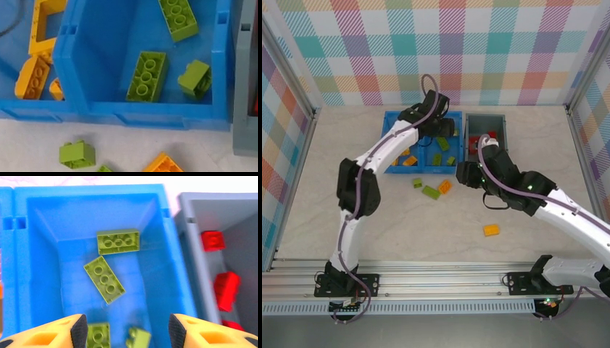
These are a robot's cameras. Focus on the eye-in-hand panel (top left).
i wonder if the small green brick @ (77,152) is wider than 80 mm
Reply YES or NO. NO
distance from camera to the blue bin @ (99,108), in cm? 35.5 cm
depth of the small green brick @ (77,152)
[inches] 14.8 in
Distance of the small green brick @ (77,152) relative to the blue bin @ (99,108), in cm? 5.8 cm
